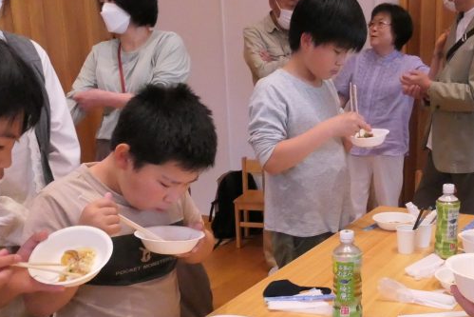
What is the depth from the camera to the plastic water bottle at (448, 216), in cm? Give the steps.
Opposite edges: (448, 183), (445, 259)
Physical size across the view ≈ 26.2 cm
Size in the image = sqrt((448 - 445)^2 + (259 - 183)^2) = 76 px
Focal length ≈ 630 px
Depth = focal length * physical size / size in the image = 630 * 26.2 / 76 = 217.2 cm
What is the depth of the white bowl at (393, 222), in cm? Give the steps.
Opposite edges: (372, 220), (414, 220)
Physical size across the view ≈ 17.0 cm
Size in the image = 414 - 372 = 42 px
Depth = focal length * physical size / size in the image = 630 * 17.0 / 42 = 255.0 cm
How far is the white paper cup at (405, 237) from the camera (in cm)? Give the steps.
Opposite edges: (405, 223), (405, 254)
Physical size across the view ≈ 10.9 cm
Size in the image = 254 - 223 = 31 px
Depth = focal length * physical size / size in the image = 630 * 10.9 / 31 = 221.5 cm
